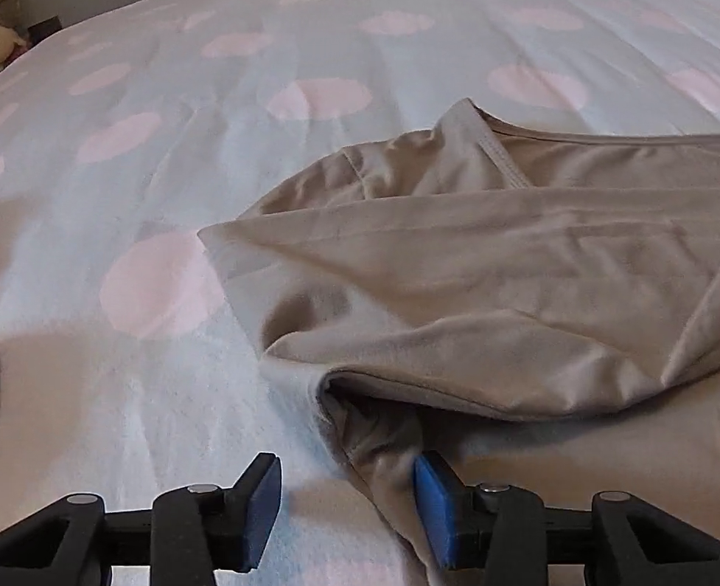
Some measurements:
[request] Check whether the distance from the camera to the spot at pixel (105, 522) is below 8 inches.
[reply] yes
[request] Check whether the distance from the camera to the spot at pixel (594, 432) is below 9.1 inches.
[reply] yes
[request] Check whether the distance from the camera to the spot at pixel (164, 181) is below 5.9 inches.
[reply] no
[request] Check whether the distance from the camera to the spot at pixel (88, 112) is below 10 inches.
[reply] no
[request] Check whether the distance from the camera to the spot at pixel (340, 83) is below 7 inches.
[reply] no
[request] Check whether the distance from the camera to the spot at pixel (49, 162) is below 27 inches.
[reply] yes
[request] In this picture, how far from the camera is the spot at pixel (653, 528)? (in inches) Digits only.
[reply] 3.1
